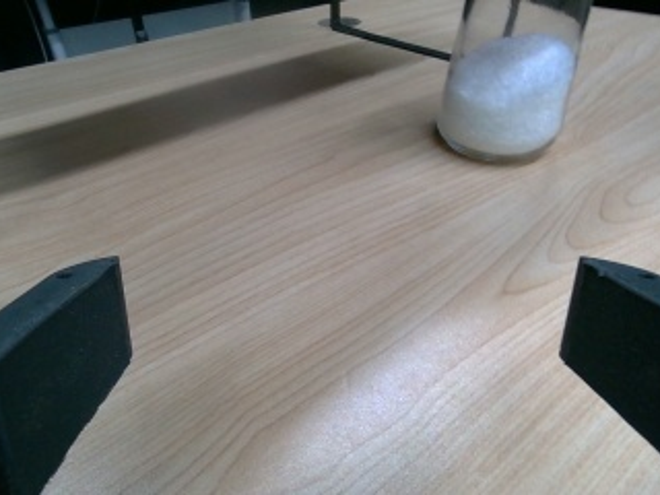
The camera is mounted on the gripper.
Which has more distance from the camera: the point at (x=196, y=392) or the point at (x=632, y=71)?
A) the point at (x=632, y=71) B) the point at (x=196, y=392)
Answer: A) the point at (x=632, y=71)
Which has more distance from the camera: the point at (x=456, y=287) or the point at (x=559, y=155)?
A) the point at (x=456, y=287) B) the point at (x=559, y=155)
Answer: B) the point at (x=559, y=155)
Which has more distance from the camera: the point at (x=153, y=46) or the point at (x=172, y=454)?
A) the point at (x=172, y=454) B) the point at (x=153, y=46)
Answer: B) the point at (x=153, y=46)
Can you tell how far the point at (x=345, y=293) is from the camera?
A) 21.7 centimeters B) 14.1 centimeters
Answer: B) 14.1 centimeters
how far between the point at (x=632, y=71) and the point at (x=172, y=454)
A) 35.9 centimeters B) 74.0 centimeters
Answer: A) 35.9 centimeters
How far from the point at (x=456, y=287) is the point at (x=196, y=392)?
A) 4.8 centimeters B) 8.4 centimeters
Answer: B) 8.4 centimeters
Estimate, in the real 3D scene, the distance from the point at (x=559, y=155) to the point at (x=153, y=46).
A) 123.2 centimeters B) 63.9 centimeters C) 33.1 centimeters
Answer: C) 33.1 centimeters
